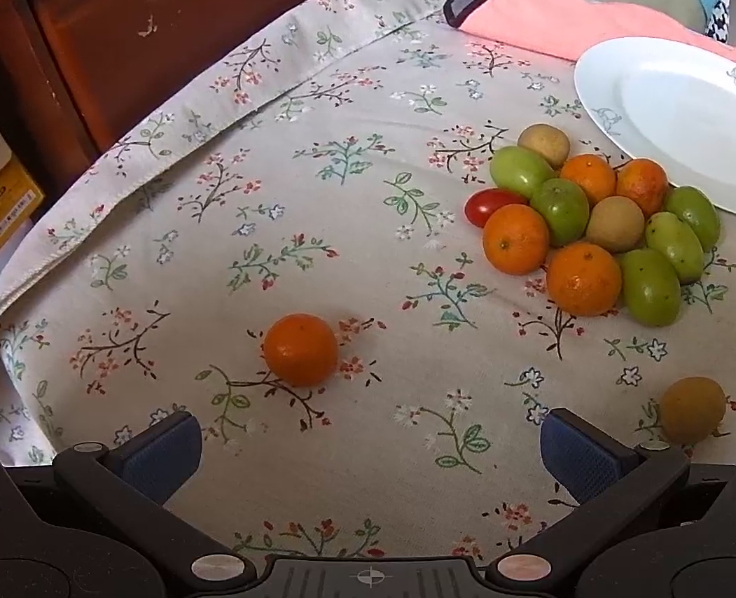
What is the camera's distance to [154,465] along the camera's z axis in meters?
0.109

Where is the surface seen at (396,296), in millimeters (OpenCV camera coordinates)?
(13, -1, 239)

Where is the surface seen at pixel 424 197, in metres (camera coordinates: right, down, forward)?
(0.030, -0.054, 0.272)

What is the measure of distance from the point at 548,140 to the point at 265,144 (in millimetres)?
173

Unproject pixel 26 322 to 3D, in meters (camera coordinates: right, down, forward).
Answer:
(-0.192, 0.014, 0.250)

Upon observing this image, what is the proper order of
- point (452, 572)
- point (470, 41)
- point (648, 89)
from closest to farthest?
1. point (452, 572)
2. point (648, 89)
3. point (470, 41)

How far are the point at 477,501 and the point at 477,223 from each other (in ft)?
0.437

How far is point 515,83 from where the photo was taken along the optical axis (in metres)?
0.334

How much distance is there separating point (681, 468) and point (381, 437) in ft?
0.434

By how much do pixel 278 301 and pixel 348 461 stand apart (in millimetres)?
85

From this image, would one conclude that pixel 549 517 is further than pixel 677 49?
No

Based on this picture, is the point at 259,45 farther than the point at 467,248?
Yes

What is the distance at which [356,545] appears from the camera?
6.84 inches

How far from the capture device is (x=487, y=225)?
0.232 meters

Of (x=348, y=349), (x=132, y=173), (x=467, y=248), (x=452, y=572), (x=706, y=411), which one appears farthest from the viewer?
(x=132, y=173)

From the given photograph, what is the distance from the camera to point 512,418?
200mm

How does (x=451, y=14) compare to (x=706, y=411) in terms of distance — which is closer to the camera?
(x=706, y=411)

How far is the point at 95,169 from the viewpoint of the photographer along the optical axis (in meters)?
0.285

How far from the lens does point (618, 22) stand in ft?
1.171

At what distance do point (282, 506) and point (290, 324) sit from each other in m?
0.072

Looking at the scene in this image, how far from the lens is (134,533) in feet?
0.220

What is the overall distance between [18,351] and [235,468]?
5.87 inches

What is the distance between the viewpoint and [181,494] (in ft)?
0.618
